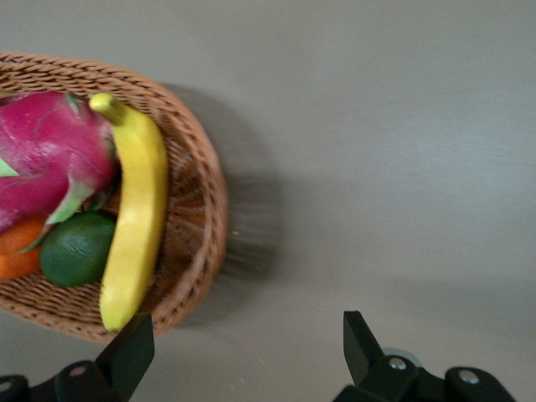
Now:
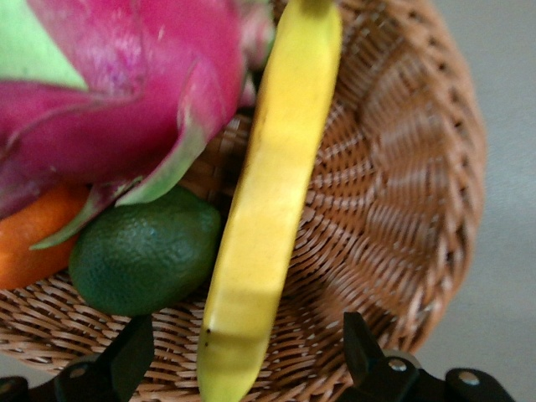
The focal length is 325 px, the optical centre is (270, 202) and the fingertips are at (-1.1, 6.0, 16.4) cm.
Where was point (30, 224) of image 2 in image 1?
[15, 240]
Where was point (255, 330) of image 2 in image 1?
[128, 282]
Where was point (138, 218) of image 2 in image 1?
[65, 230]
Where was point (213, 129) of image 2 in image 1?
[93, 181]
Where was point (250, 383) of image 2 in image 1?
[127, 312]
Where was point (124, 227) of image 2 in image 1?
[58, 236]
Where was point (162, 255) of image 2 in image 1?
[78, 249]
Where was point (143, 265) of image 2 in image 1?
[70, 255]
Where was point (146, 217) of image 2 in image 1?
[68, 230]
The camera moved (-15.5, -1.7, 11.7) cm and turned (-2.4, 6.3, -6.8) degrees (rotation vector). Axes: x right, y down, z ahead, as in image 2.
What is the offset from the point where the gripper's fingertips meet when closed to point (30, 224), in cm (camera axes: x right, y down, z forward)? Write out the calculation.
Match in image 1: (15, 240)
Lens distortion: small
Without the rotation = (15, 240) rotated by (2.4, -6.3, 6.8) degrees = (-50, 194)
Disparity in x = -50 - 30 = -80 px
Pixels from centre = -50 - 270 = -320 px
Depth = (focal length · move right - pixels from centre · move ahead) / disparity = (325 · (-15.5) - (-320) · 11.7) / (-80) = (-5037.5 - (-3744)) / (-80) = -1293.5 / (-80) = 16.2 cm
Right of the camera = (x - centre x) · depth / focal length = (30 - 270) · 16.2 / 325 = -12.0 cm
Down from the camera = (y - centre y) · depth / focal length = (224 - 202) · 16.2 / 325 = 1.1 cm
Offset = (right, down, depth) - fingertips = (-12.0, 1.1, 16.2) - (-1.1, 6.0, 16.4) = (-10.9, -4.9, -0.2) cm
Would the fingertips close on that exact spot? no
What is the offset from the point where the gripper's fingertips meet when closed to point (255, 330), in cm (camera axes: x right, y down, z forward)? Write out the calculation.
Match in image 1: (128, 282)
Lens distortion: small
Without the rotation = (128, 282) rotated by (2.4, -6.3, 6.8) degrees = (76, 252)
Disparity in x = 76 - 255 = -179 px
Pixels from centre = 76 - 270 = -194 px
Depth = (focal length · move right - pixels from centre · move ahead) / disparity = (325 · (-15.5) - (-194) · 11.7) / (-179) = (-5037.5 - (-2269.8)) / (-179) = -2767.7 / (-179) = 15.5 cm
Right of the camera = (x - centre x) · depth / focal length = (255 - 270) · 15.5 / 325 = -0.7 cm
Down from the camera = (y - centre y) · depth / focal length = (330 - 202) · 15.5 / 325 = 6.1 cm
Offset = (right, down, depth) - fingertips = (-0.7, 6.1, 15.5) - (-1.1, 6.0, 16.4) = (0.4, 0.1, -0.9) cm
Would the fingertips close on that exact spot? yes
